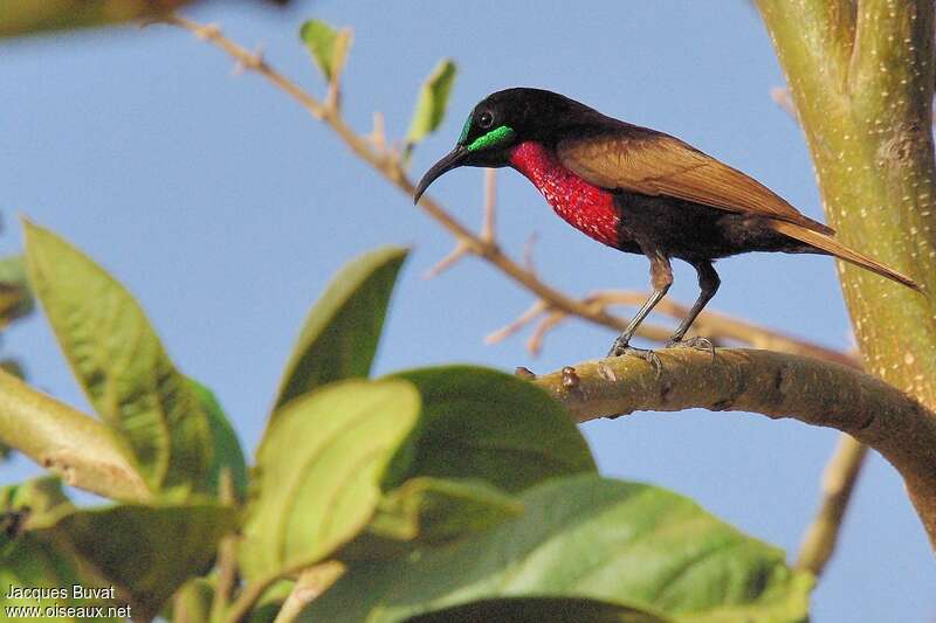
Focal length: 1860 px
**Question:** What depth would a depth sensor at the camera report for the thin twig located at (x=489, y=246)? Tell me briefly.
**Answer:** Depth: 19.6 inches.

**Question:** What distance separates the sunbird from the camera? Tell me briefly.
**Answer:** 19.2 inches or so.

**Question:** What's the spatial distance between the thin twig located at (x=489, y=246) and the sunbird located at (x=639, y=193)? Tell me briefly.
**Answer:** Around 1.7 inches.

